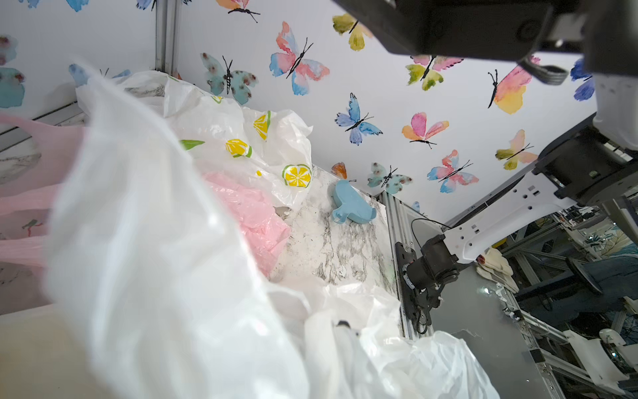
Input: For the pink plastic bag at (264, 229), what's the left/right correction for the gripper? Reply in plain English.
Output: The side-to-side move that centers the gripper on the pink plastic bag at (264, 229) is 3.5 in to the left.
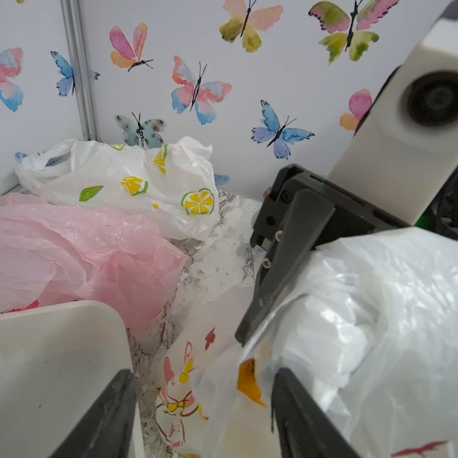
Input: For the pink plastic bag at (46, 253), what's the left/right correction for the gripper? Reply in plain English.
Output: The side-to-side move that centers the gripper on the pink plastic bag at (46, 253) is 6.6 in to the left.
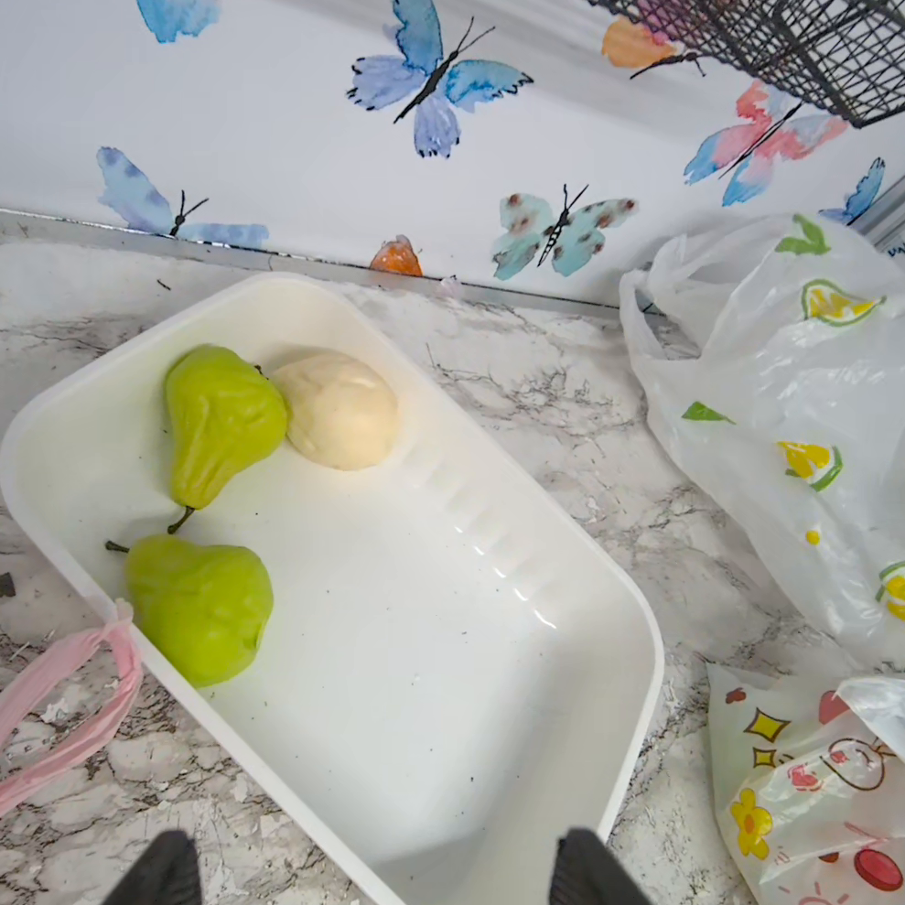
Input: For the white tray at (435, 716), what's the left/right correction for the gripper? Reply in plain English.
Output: The side-to-side move that centers the gripper on the white tray at (435, 716) is 1.7 in to the right.
